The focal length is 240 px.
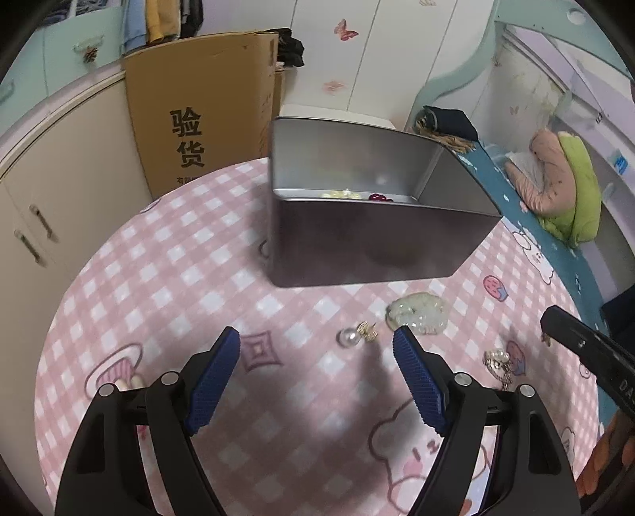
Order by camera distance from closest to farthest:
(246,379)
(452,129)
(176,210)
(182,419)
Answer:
(182,419) < (246,379) < (176,210) < (452,129)

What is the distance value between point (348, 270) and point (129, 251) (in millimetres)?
157

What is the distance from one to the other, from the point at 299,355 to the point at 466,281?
145 mm

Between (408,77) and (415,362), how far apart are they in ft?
4.97

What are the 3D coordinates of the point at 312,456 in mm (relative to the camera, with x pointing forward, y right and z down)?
(95, -3, 94)

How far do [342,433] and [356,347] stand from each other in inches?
1.97

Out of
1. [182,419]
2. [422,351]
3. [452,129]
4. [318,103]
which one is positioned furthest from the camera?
[318,103]

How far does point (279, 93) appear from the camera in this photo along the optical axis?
2.824ft

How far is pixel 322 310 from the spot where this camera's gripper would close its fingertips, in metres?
0.02

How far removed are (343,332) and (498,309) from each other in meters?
0.14

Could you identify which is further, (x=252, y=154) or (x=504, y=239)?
(x=252, y=154)

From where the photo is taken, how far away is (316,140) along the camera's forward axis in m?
0.16

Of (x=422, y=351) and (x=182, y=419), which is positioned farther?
(x=422, y=351)

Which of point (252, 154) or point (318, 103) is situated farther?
point (318, 103)

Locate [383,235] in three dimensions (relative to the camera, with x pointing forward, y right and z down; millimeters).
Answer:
(119, 32, -15)

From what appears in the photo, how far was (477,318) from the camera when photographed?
15.7cm

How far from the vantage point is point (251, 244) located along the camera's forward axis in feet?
0.53

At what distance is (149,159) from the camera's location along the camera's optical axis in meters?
0.66

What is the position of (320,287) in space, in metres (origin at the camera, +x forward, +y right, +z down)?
(0.153, 0.001, 0.013)

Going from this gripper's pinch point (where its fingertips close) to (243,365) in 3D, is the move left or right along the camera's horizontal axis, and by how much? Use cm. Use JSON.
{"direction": "left", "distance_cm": 3.9}

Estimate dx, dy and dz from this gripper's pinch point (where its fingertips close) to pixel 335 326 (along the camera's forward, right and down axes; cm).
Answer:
(0.8, 1.0, 0.0)

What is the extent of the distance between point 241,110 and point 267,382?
2.331 feet

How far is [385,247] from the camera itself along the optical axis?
12.8 centimetres

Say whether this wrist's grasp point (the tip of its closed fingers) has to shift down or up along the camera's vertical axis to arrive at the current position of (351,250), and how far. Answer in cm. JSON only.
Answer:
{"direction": "up", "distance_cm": 4.3}

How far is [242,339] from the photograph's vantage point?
0.411ft

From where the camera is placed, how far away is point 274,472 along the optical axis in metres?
0.09

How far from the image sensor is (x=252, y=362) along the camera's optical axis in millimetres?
119
